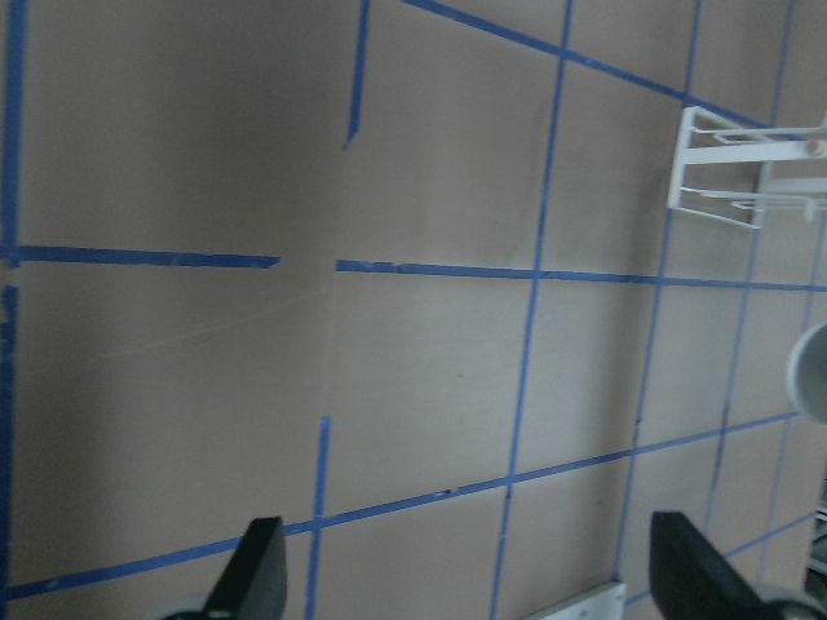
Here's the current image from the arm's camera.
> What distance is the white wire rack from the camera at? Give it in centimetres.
about 81.9 cm
